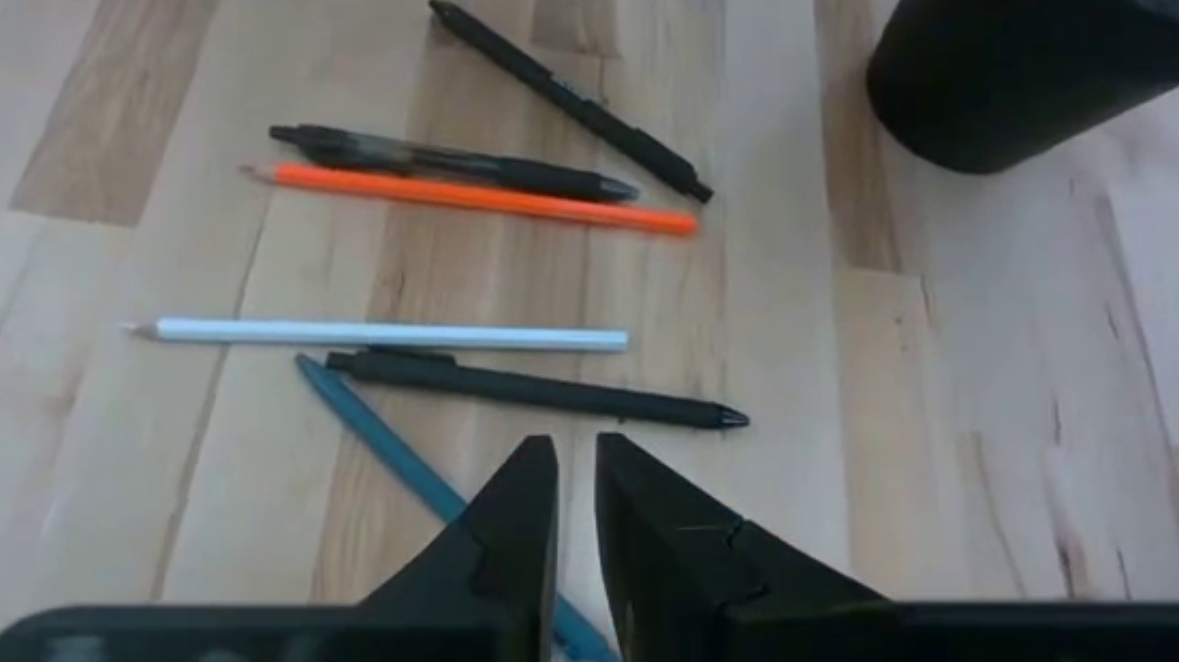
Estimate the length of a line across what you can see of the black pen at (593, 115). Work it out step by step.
True size ≈ 14.6 cm
Edge pixels: (429, 5), (711, 195)
Apparent size = sqrt((711 - 429)^2 + (195 - 5)^2) = 340 px
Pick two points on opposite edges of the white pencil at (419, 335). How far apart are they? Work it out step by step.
True size ≈ 17.4 cm
Edge pixels: (127, 328), (626, 340)
Apparent size = sqrt((626 - 127)^2 + (340 - 328)^2) = 499 px
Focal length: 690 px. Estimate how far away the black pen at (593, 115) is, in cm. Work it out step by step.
Depth = focal length * true size / apparent size = 690 * 14.6 / 340 = 29.6 cm
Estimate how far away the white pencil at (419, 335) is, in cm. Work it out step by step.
Depth = focal length * true size / apparent size = 690 * 17.4 / 499 = 24.1 cm
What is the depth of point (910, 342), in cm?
26.8
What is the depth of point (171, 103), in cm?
27.1
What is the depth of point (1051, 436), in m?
0.259
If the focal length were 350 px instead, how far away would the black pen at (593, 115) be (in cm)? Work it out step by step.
Depth = focal length * true size / apparent size = 350 * 14.6 / 340 = 15.0 cm
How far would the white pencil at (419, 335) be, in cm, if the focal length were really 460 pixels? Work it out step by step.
Depth = focal length * true size / apparent size = 460 * 17.4 / 499 = 16.0 cm
